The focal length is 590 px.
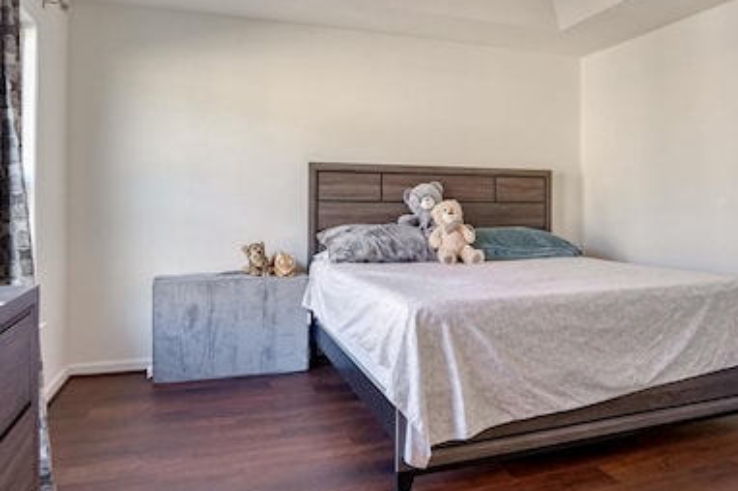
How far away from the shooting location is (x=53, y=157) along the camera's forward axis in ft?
12.2

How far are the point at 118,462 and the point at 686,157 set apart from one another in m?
3.68

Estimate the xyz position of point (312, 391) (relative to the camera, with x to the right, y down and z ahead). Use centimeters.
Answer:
(-31, 85, 361)

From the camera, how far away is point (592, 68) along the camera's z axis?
15.3ft

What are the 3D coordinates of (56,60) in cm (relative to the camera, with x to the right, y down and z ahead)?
(-185, -112, 375)

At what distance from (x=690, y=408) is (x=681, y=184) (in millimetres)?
1790

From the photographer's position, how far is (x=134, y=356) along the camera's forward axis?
4179mm

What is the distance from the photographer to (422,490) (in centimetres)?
238

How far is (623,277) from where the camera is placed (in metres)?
2.88

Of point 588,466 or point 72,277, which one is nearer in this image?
point 588,466

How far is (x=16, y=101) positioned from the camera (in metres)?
2.23

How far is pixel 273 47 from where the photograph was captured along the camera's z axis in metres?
4.23

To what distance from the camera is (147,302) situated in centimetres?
418

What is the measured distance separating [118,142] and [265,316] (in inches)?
58.8

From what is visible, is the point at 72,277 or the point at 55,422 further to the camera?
the point at 72,277

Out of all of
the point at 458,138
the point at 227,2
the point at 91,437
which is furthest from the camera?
the point at 458,138

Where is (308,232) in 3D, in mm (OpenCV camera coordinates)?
(-413, -101, 4325)

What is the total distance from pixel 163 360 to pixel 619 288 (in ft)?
9.00

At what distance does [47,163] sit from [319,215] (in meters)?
1.64

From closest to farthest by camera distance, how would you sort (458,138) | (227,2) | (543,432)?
1. (543,432)
2. (227,2)
3. (458,138)

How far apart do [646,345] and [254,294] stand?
2.41 m

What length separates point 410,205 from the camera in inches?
168
